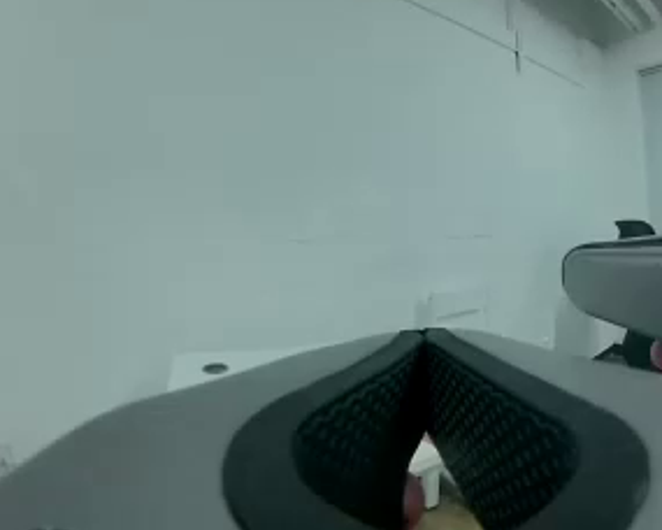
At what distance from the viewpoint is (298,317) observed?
120.5cm

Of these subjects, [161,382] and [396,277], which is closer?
[161,382]

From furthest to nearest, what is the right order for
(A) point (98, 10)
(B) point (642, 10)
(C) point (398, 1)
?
(B) point (642, 10), (C) point (398, 1), (A) point (98, 10)

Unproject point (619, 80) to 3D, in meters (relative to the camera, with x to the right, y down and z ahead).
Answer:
(2.161, -1.304, 1.820)

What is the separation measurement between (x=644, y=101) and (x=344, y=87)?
2369mm

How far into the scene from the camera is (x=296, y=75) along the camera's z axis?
1.08m

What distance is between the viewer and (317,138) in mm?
1144

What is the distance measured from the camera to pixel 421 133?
1.31 meters

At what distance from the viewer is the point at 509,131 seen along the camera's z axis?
152.5 centimetres

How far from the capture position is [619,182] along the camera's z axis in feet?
6.63

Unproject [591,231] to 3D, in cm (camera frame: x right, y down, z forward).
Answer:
(173.2, -14.2, 196.8)

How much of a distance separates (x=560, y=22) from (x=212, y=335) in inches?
104.79

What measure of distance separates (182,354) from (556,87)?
2.31m

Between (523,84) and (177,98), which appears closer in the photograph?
(177,98)

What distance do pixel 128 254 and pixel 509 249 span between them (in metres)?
1.58

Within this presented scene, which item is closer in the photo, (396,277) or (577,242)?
(396,277)

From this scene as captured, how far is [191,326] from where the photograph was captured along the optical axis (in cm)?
107.5

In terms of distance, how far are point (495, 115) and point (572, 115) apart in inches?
32.41

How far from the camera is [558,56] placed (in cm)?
164.8

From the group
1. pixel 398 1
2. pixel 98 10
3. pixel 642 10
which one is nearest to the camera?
pixel 98 10

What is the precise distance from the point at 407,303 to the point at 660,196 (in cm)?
214.0

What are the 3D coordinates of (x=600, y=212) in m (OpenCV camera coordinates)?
(1.881, -0.277, 2.010)

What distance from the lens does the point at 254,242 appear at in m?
1.12
